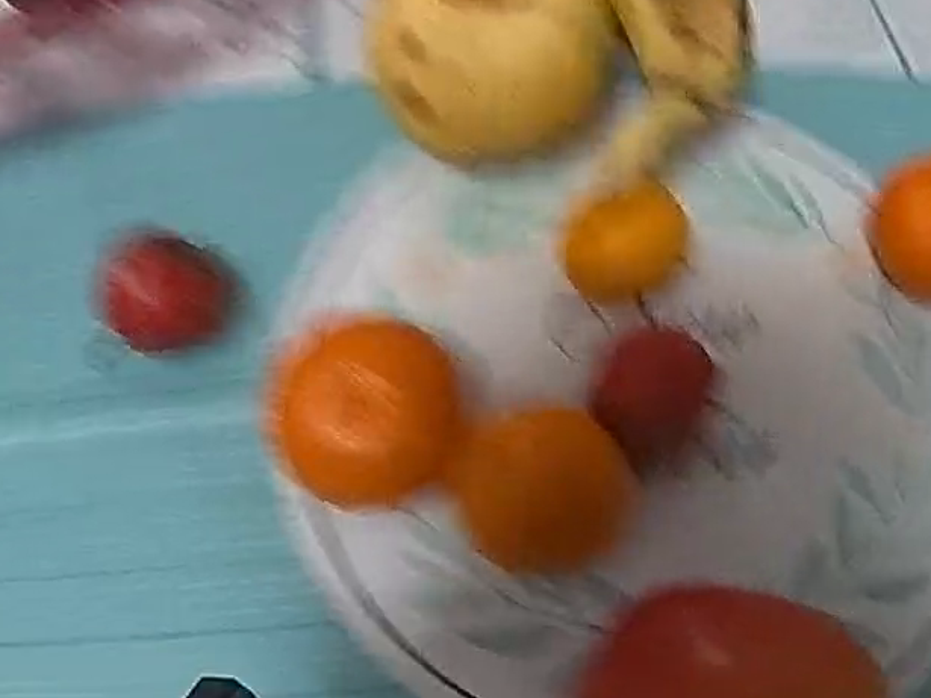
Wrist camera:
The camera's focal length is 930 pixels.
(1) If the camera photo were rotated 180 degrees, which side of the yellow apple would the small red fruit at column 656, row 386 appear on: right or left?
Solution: Left.
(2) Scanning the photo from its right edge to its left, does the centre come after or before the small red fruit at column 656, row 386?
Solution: After.
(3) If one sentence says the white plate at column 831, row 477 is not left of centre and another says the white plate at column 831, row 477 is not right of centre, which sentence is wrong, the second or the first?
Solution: The second.
